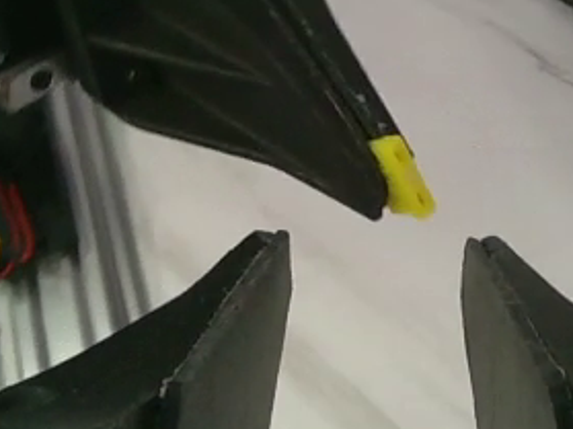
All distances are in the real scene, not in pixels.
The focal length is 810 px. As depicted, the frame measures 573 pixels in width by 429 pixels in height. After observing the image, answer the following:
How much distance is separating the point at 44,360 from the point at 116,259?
72 mm

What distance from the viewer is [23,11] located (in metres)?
0.201

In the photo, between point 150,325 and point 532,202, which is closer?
point 150,325

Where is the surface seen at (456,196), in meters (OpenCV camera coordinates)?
(0.100, -0.011, 0.467)

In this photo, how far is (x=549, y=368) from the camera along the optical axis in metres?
0.082

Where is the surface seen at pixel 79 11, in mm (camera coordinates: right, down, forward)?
(-47, -47, 190)

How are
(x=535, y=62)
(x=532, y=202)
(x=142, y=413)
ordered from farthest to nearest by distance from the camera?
(x=535, y=62)
(x=532, y=202)
(x=142, y=413)

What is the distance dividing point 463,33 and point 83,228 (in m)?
0.277

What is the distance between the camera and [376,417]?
43.1cm

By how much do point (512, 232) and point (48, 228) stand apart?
0.295 m

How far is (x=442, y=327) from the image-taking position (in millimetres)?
439

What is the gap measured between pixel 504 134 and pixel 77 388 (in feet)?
1.397

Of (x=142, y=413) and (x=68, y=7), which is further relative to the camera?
(x=68, y=7)

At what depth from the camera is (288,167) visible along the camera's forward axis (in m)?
0.192

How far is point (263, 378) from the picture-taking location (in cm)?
12.5

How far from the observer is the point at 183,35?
18.8 centimetres

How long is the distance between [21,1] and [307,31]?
2.90 inches

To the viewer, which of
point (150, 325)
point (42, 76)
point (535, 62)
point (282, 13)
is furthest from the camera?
point (535, 62)

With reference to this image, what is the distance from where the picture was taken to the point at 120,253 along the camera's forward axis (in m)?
0.527

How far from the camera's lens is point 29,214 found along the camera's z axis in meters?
0.545

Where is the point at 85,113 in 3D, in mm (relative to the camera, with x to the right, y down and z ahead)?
(-140, -72, 585)

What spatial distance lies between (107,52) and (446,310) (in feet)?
0.950
